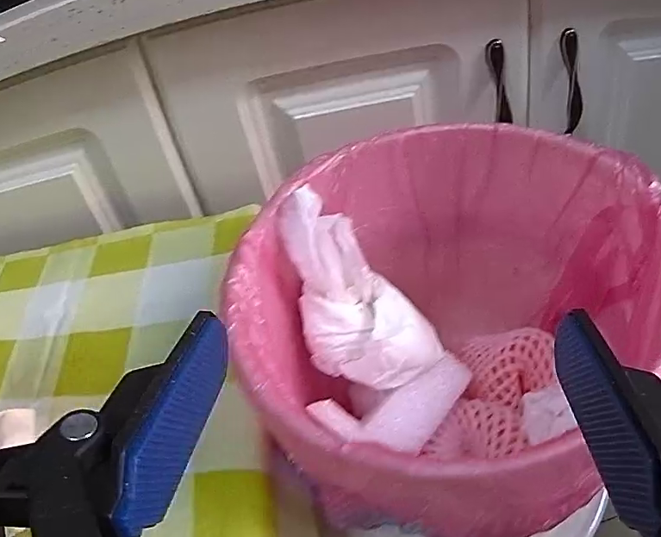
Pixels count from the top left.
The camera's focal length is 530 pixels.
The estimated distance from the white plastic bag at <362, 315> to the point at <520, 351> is 12.3 cm.
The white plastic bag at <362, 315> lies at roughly 32.2 cm from the camera.
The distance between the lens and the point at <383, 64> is 38.1 cm.
